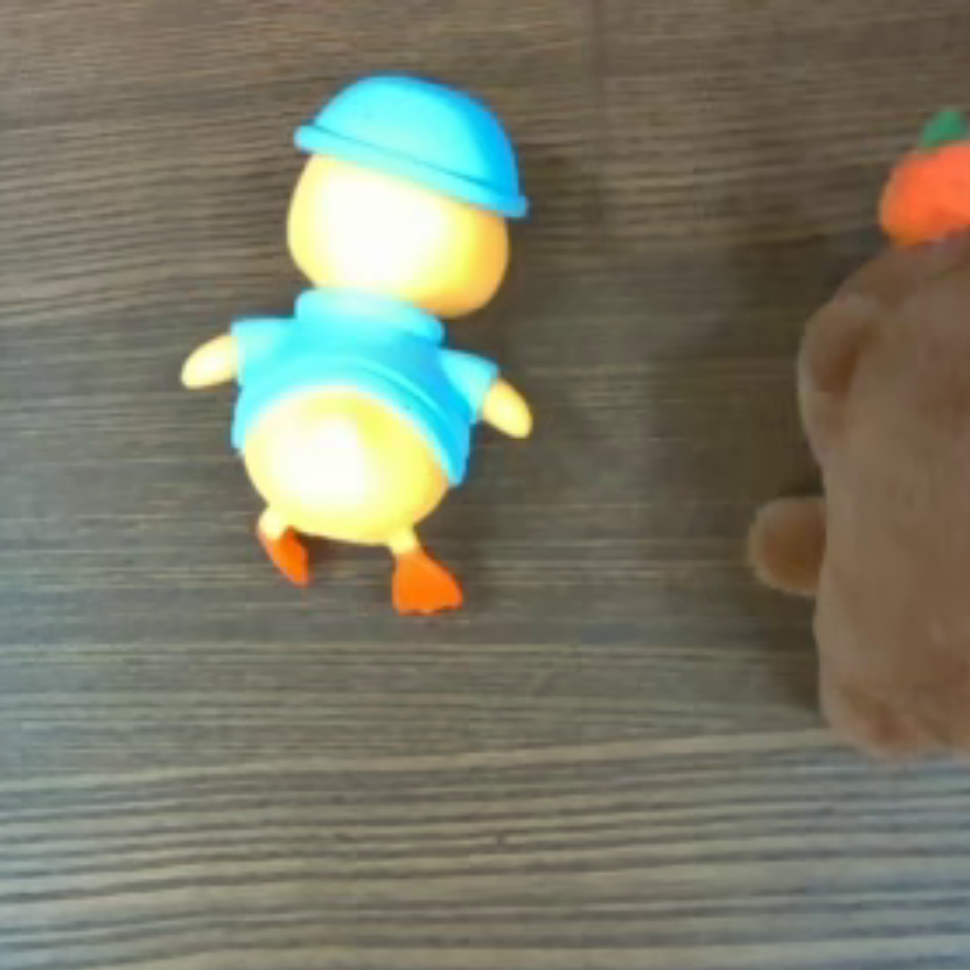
[request] distance from camera to the blue hat?
a. 14.1 cm
b. 24.2 cm
c. 8.2 cm
[reply] b.
[request] How long is the blue hat physically?
a. 18.6 cm
b. 9.0 cm
c. 38.6 cm
d. 4.3 cm
[reply] d.
